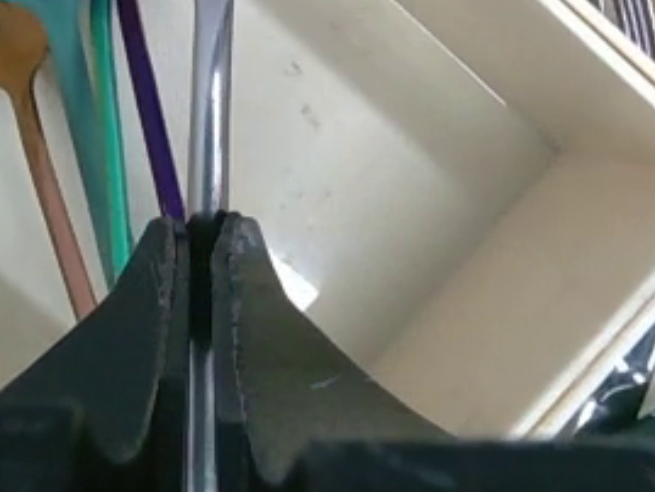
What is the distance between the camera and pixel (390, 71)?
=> ~22.5 cm
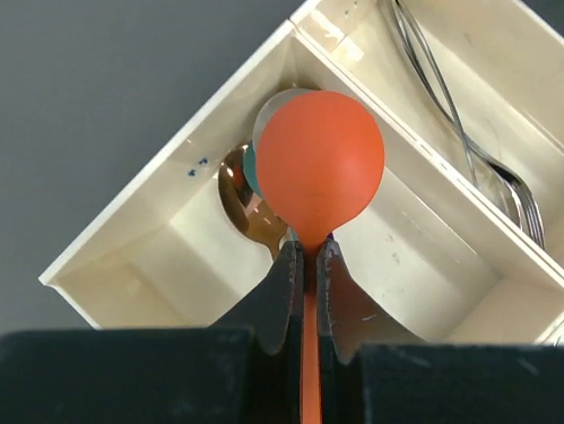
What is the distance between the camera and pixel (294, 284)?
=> ~10.4 cm
